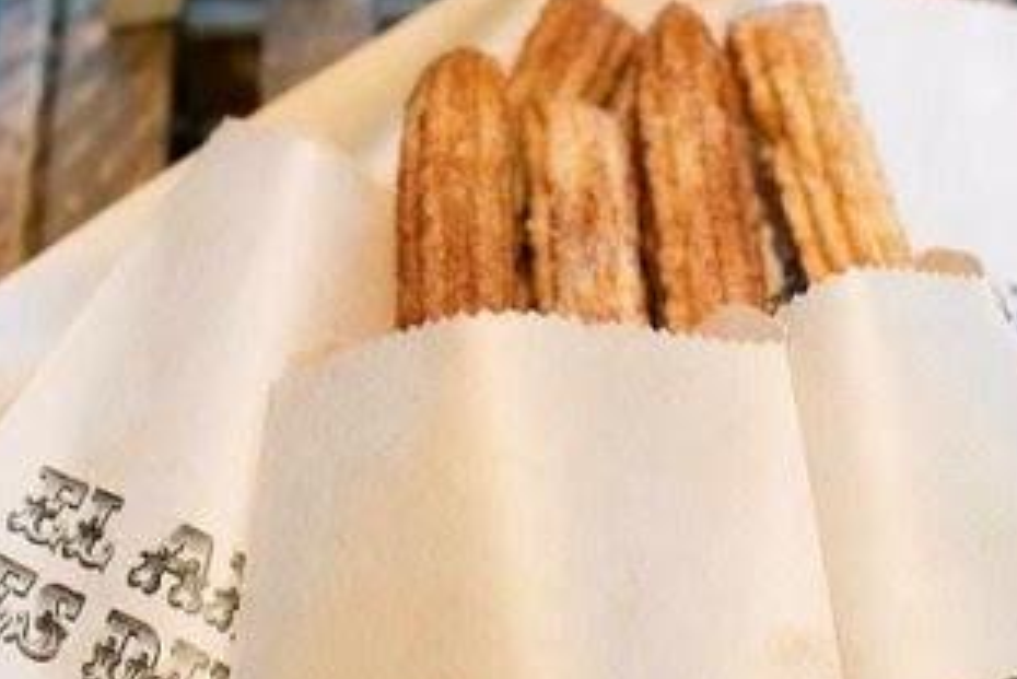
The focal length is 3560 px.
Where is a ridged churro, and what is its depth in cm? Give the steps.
Pixel: (697, 175)
Edge pixels: (677, 4), (710, 313)
Apparent span = √((710 - 677)² + (313 - 4)²) = 311 px
Real span ≈ 6.1 cm
Depth = focal length × real span / apparent span = 3560 × 6.1 / 311 = 69.8 cm
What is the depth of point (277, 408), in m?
0.641
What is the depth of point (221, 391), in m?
0.657
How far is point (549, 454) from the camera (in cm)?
61.3
